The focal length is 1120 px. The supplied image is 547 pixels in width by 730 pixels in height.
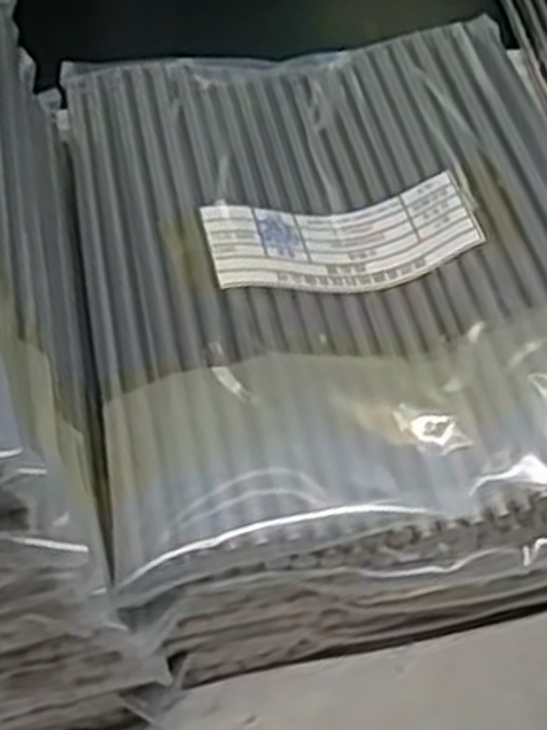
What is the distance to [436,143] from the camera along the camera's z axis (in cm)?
42.7

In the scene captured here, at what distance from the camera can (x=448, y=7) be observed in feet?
2.873

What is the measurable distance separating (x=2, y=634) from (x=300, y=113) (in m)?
0.247

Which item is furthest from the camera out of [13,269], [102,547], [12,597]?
[13,269]

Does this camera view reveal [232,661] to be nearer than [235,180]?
Yes

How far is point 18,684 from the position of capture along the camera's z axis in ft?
1.035

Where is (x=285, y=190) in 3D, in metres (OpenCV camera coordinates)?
(0.005, -0.066, 0.422)

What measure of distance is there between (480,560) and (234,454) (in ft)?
0.269

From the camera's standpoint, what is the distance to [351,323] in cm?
37.9

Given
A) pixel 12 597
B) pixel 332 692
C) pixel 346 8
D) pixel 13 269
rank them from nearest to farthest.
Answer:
pixel 12 597
pixel 332 692
pixel 13 269
pixel 346 8

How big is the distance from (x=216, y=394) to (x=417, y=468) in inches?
2.57

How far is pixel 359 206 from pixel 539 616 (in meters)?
0.162

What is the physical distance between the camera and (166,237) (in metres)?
0.395

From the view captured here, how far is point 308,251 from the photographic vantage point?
392 millimetres

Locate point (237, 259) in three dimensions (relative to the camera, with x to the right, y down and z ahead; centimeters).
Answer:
(-1.2, -3.6, 38.0)

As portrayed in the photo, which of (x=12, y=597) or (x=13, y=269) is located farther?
(x=13, y=269)

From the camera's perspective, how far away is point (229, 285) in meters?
0.375

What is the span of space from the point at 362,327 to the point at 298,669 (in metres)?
0.114

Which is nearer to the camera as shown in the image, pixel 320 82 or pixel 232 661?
pixel 232 661

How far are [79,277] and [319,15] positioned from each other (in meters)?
0.587

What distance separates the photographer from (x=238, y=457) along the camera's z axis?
1.088 ft

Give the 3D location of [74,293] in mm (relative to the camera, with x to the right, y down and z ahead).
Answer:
(-67, -24, 387)

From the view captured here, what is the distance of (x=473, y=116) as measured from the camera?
1.410ft
